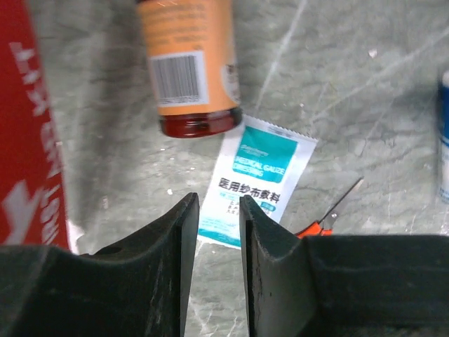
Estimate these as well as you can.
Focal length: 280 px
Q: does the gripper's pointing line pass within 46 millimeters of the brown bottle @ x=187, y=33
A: No
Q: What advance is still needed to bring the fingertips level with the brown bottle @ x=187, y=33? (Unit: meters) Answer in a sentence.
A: Counting only the direction the gripper points, the brown bottle @ x=187, y=33 is ahead of the jaw tips by 0.034 meters.
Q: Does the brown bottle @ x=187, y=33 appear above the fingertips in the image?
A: Yes.
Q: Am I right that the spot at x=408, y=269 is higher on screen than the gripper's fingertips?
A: No.
